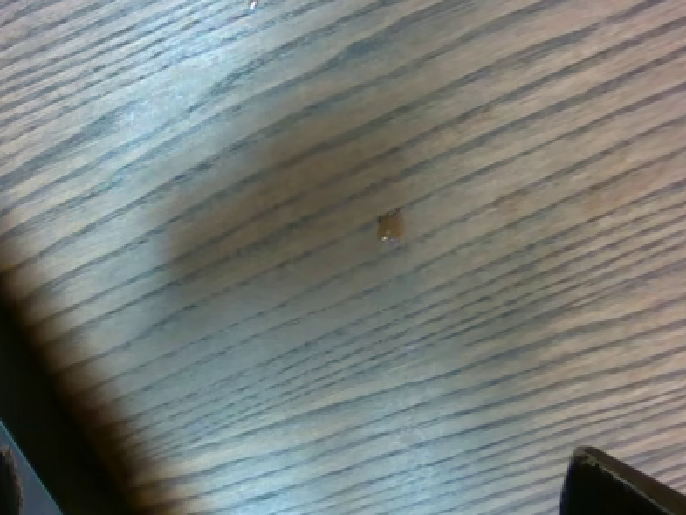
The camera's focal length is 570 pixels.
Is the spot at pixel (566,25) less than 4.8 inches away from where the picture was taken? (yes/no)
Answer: no
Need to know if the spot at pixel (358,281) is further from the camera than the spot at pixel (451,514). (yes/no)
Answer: no
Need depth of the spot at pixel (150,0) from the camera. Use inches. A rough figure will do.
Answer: roughly 6 inches
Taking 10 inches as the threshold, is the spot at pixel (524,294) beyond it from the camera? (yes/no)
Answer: no
